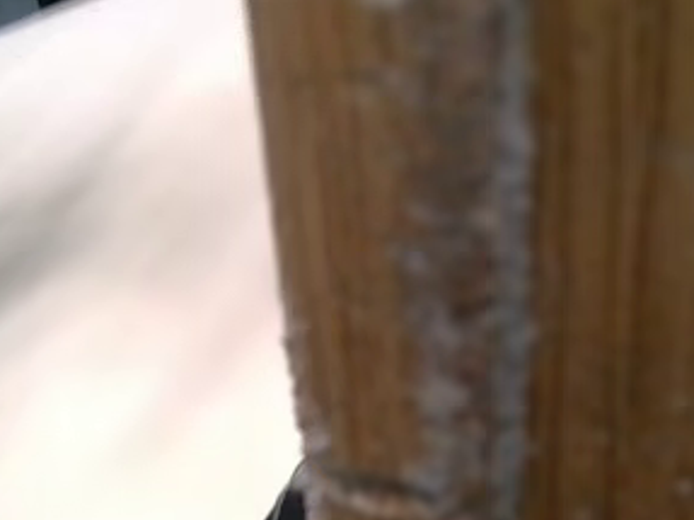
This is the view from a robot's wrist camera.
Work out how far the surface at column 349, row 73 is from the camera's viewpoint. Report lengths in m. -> 0.041 meters
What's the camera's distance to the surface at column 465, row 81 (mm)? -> 39 millimeters
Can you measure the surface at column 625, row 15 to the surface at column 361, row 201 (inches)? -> 0.5 inches
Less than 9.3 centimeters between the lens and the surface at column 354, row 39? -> yes
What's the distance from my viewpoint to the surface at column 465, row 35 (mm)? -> 39 millimeters
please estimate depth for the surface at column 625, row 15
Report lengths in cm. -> 3.7 centimeters
